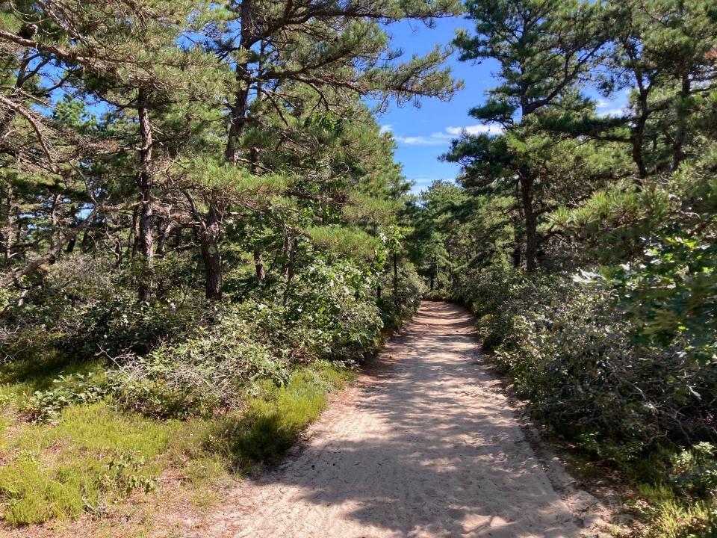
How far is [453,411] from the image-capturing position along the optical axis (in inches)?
260

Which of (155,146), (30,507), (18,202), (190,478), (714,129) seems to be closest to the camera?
(30,507)

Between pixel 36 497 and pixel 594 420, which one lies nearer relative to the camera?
pixel 36 497

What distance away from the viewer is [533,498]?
379 cm

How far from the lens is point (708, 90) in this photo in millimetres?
8188

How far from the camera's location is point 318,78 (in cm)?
794

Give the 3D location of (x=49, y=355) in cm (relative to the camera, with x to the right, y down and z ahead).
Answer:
(-581, 162, 692)

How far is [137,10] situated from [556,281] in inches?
414

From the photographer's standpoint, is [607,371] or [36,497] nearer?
[36,497]

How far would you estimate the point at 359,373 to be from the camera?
30.1 ft

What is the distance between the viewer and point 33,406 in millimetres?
5035

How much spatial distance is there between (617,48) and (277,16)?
9.04 meters

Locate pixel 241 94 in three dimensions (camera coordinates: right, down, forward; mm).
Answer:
(-2610, -3895, 8219)

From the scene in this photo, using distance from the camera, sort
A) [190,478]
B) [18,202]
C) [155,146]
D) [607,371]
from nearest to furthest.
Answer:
[190,478] < [607,371] < [155,146] < [18,202]

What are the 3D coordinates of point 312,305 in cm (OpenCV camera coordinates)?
(-95, 75, 761)

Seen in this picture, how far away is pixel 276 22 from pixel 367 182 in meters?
8.11

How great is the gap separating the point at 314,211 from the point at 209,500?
6269mm

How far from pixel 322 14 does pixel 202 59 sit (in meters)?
2.52

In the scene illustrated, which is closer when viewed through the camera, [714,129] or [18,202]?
[714,129]

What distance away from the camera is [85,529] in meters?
3.18

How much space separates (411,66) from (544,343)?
5.80 metres

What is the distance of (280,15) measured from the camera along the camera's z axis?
750 cm

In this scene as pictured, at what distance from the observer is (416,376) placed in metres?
9.17
